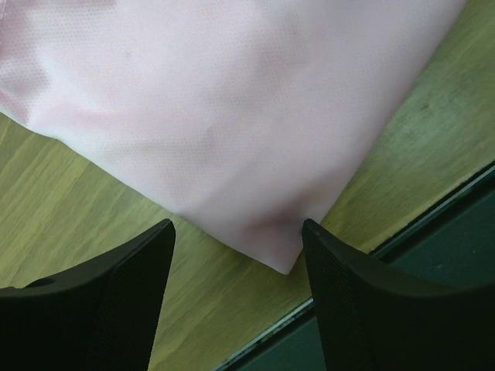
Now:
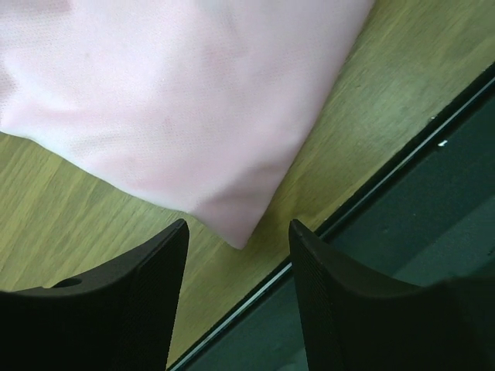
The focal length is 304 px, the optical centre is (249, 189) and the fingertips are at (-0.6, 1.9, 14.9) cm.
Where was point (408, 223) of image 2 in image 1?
[466, 261]
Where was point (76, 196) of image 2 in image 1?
[101, 202]
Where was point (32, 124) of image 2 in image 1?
[63, 124]
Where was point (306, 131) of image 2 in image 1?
[363, 151]
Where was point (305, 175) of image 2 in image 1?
[356, 199]
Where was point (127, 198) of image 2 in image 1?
[155, 208]
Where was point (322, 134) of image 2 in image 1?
[379, 156]
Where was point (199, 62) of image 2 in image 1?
[252, 71]
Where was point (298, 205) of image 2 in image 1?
[343, 232]
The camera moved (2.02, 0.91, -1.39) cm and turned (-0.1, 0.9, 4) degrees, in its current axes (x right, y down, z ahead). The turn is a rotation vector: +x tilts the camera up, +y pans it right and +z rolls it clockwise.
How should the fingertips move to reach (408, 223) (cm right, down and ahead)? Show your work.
Match in image 1: (466, 261)
Lens distortion: small
Corrected for the turn = (466, 261) rotated by (0.1, -0.9, -4) degrees = (463, 245)
Parallax in x = 463 − 408 = 55 px
Pixels from centre = 463 − 249 = 214 px
Depth = (focal length × move right − pixels from centre × move ahead) / parallax = (304 × 2.02 − 214 × (-1.39)) / 55 = (614.08 − (-297.46)) / 55 = 911.54 / 55 = 16.6 cm
Right of the camera = (x − centre x) × depth / focal length = (408 − 249) × 16.6 / 304 = 8.7 cm
Down from the camera = (y − centre y) × depth / focal length = (223 − 189) × 16.6 / 304 = 1.9 cm
From the fingertips = (right, down, depth) − fingertips = (8.7, 1.9, 16.6) − (-0.6, 1.9, 14.9) = (9.3, 0.0, 1.7) cm
If I closed now, would that point be between the fingertips? no
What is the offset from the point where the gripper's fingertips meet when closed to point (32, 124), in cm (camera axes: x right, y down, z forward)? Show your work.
Match in image 1: (63, 124)
Lens distortion: small
Corrected for the turn = (63, 124) rotated by (0.1, -0.9, -4) degrees = (52, 136)
Parallax in x = 52 − 32 = 20 px
Pixels from centre = 52 − 249 = -197 px
Depth = (focal length × move right − pixels from centre × move ahead) / parallax = (304 × 2.02 − (-197) × (-1.39)) / 20 = (614.08 − 273.83) / 20 = 340.25 / 20 = 17.0 cm
Right of the camera ≈ -12.3 cm
Down from the camera ≈ -3.7 cm
From the fingertips = (right, down, depth) − fingertips = (-12.3, -3.7, 17.0) − (-0.6, 1.9, 14.9) = (-11.7, -5.6, 2.1) cm
If I closed now, would that point be between the fingertips? no
